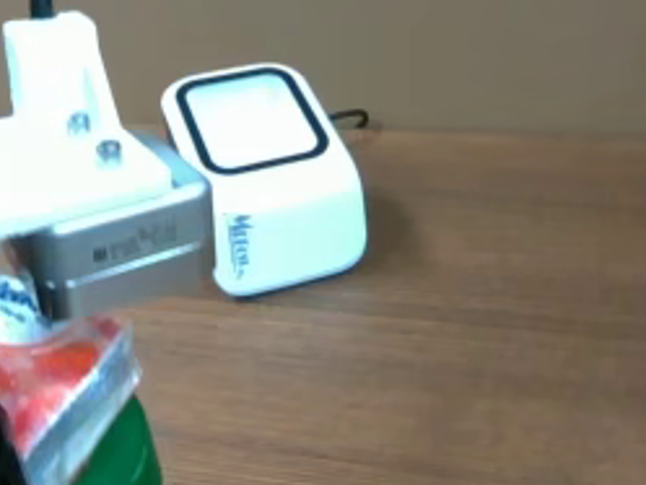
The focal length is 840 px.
The distance from the camera to pixel [504, 442] comes out to 0.361 m.
The distance from the camera to pixel [447, 84] comes out to 0.612 m.
The distance from the camera to pixel [621, 408] comes out to 0.374 m.
The distance from the camera to pixel [60, 213] comes out to 0.172 m.
The distance from the camera to pixel [460, 9] comes out to 0.580 m.
